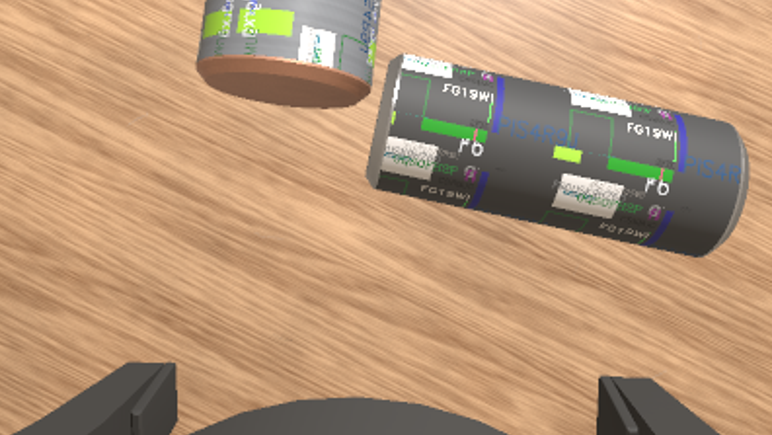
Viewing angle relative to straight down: 4°
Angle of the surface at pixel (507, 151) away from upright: 77°
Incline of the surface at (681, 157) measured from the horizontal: 10°
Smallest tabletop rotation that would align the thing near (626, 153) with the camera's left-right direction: 12°
